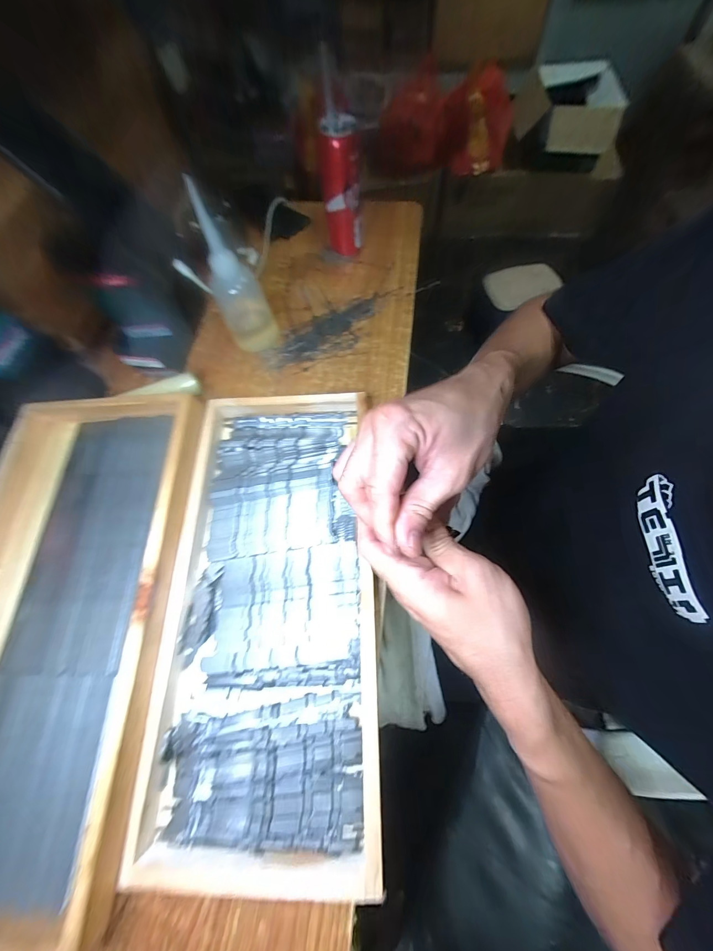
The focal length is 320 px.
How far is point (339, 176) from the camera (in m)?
0.43
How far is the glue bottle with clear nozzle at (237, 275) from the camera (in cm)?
37.8
